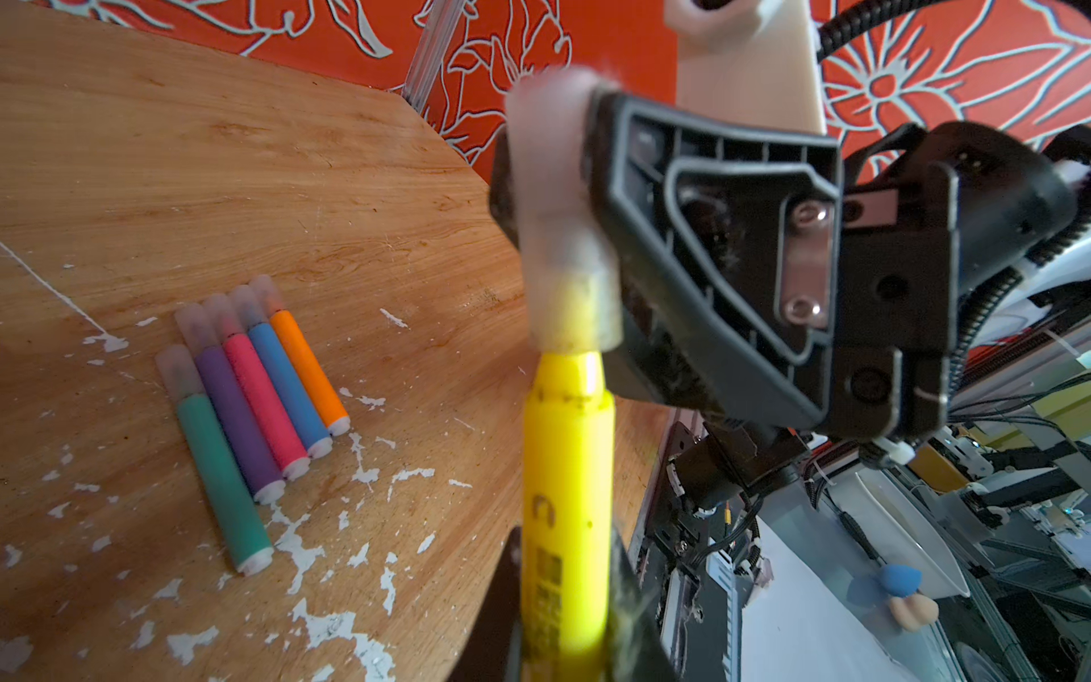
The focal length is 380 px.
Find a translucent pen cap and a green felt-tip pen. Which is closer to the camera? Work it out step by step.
Translucent pen cap: pixel (176, 365), depth ≈ 22.3 cm
Green felt-tip pen: pixel (225, 489), depth ≈ 19.9 cm
Depths: 19.9 < 22.3
Answer: green felt-tip pen
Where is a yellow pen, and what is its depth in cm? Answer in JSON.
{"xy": [554, 249], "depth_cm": 5.6}
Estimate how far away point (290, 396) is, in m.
0.247
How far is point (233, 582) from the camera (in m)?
0.188
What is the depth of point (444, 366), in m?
0.357
